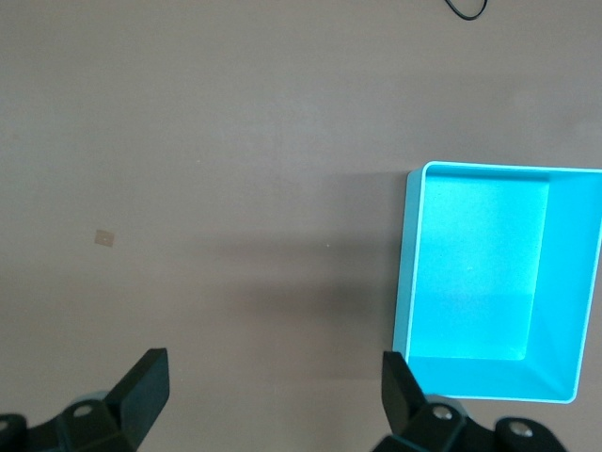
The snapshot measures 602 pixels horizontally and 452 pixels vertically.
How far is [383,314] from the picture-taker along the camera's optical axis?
23.20 inches

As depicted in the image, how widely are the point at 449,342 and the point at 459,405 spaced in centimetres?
11.4

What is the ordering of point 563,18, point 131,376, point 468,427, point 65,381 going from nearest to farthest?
point 468,427, point 131,376, point 563,18, point 65,381

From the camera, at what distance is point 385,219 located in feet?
1.867

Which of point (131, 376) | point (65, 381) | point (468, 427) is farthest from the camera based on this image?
point (65, 381)

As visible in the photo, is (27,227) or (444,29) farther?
(27,227)

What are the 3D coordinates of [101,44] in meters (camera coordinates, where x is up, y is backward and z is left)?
(0.271, -0.536, 0.301)

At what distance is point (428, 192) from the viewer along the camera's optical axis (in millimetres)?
562

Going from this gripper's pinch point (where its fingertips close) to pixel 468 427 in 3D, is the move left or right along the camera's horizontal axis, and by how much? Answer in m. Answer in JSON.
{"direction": "right", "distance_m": 0.058}

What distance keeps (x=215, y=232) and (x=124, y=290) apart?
0.179 metres

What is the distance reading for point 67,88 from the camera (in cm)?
54.4

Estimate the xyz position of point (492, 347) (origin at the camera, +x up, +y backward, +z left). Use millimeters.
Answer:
(-198, -595, -311)

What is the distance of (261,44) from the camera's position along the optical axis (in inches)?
21.06

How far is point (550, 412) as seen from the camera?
61.0 centimetres

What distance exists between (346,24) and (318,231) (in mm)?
310

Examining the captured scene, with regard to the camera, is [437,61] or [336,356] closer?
[437,61]

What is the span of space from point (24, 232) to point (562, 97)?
85.9cm

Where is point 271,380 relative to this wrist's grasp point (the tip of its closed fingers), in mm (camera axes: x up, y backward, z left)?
(-196, -441, 43)

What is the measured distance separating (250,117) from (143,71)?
0.569ft

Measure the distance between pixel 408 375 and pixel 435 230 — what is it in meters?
0.477

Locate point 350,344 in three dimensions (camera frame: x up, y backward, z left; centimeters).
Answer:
(-19.1, -59.6, -7.7)

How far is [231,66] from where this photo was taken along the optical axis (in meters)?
0.539

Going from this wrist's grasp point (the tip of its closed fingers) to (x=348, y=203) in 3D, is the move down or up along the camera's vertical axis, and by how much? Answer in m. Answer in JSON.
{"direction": "up", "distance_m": 0.096}

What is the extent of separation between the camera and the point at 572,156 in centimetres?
55.5

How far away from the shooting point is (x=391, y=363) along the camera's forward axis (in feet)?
0.439

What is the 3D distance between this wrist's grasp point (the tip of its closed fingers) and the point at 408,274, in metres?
0.387

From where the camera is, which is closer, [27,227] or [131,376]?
[131,376]
